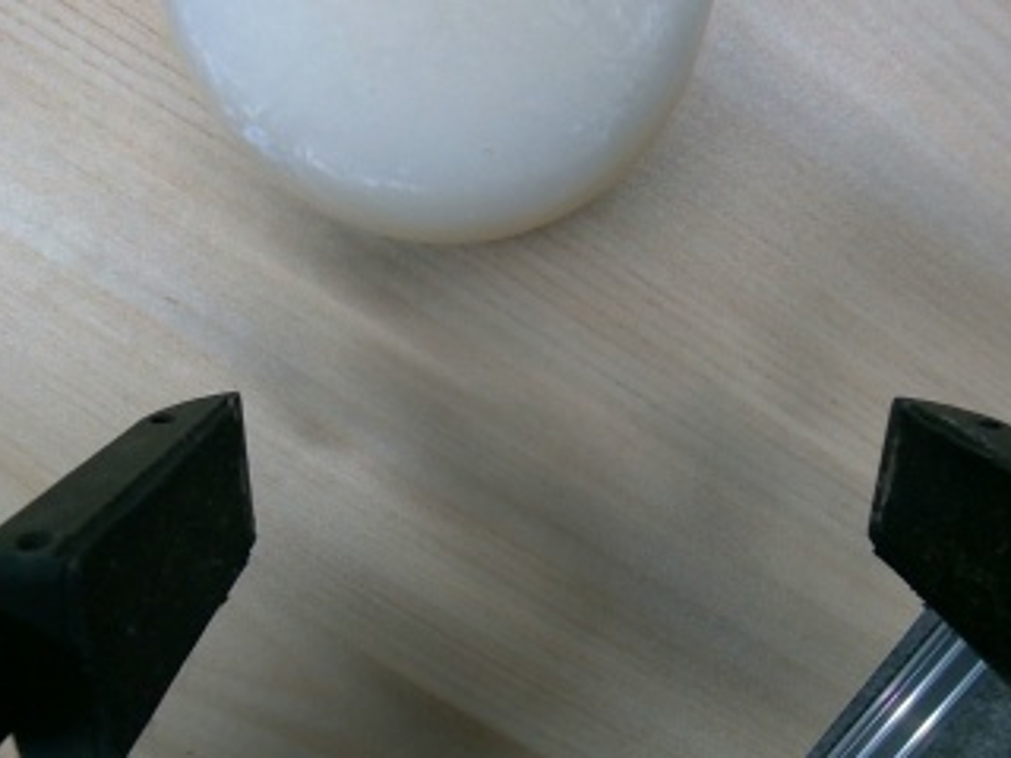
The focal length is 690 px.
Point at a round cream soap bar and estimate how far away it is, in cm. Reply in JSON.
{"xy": [443, 118], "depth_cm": 7.6}
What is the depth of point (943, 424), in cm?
7.9
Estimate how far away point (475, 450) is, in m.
0.126
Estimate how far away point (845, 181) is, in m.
0.115
